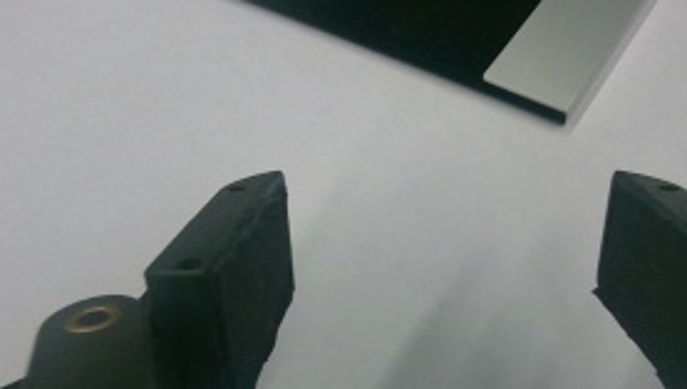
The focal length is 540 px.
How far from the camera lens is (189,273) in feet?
0.24

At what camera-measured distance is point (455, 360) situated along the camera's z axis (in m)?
0.12

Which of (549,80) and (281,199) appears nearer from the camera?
(281,199)

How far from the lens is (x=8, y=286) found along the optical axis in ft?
0.55

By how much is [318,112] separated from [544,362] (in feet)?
0.35

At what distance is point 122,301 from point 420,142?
0.355 feet

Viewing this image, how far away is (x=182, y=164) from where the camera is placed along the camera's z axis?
180 millimetres

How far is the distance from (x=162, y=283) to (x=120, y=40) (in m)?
0.18

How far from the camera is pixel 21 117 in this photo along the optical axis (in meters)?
0.21

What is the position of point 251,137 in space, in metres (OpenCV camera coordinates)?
(-0.029, -0.018, 0.181)

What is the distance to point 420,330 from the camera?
132 millimetres

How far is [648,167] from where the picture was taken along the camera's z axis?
14.5cm

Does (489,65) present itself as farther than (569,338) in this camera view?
Yes

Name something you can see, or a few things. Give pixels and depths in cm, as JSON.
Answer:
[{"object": "plate", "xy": [447, 13], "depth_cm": 19.7}]

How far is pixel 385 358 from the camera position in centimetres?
13.0

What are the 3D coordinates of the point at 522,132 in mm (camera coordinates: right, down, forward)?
(55, -19, 161)

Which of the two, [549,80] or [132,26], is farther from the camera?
[132,26]

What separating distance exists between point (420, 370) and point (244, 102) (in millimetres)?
111
